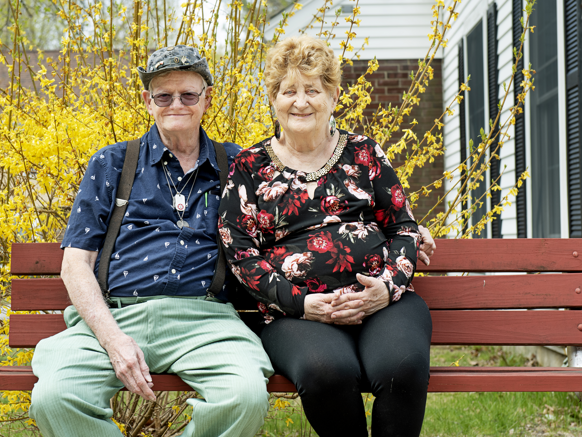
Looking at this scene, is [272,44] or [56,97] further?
[272,44]

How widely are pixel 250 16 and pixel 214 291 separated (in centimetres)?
153

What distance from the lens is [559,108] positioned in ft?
16.2

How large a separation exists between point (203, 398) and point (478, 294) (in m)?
1.33

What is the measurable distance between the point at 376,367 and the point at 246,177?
868mm

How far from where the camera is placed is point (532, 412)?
13.6 ft

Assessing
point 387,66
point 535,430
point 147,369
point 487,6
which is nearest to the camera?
point 147,369

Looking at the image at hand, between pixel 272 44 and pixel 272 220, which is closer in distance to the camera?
pixel 272 220

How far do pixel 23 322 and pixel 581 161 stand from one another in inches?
145

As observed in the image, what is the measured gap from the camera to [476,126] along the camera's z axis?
7.36 metres

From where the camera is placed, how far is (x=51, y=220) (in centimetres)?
334

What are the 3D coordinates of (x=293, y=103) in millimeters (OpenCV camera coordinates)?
(8, -434, 2492)

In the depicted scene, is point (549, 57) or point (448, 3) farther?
point (448, 3)

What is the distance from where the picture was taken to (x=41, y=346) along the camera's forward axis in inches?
91.0

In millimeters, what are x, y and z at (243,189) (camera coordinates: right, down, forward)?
(-183, -112, 2505)

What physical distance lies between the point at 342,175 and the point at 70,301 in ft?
4.05

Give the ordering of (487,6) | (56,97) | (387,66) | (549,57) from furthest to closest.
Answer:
(387,66) > (487,6) > (549,57) > (56,97)

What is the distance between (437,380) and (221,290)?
856 millimetres

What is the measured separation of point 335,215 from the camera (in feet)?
8.15

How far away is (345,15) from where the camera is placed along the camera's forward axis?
8.10 m

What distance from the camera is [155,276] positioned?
2418 millimetres

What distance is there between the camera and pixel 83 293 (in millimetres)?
2320

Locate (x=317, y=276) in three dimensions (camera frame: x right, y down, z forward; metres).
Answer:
(0.10, 0.21, 2.40)
